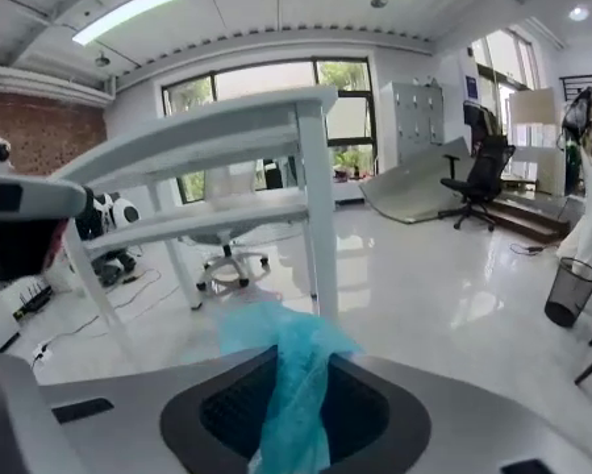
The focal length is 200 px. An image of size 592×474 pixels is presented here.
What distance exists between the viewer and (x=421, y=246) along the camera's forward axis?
1.446 metres

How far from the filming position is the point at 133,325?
949mm

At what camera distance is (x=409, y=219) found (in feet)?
6.601

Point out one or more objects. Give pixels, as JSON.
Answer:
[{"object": "mesh bag", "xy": [292, 411]}]

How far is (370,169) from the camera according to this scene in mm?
3444

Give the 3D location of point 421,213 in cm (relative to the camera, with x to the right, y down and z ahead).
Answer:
(145.1, -28.6, 207.8)

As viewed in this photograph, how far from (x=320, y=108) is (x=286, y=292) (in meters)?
0.987

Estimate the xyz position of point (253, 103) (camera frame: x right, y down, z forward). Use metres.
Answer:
(-0.069, -0.218, 0.291)

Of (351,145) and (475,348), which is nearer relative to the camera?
(475,348)

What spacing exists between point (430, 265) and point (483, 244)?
70.2 centimetres

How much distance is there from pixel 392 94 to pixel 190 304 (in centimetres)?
339.3

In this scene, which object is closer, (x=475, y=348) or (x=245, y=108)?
(x=245, y=108)

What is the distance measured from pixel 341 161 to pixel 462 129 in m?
2.137

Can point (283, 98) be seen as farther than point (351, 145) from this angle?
No

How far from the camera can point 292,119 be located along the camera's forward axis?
317mm

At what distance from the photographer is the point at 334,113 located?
309.6 cm

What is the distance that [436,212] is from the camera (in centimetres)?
206.0

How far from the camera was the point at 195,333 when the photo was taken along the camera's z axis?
86.9 cm
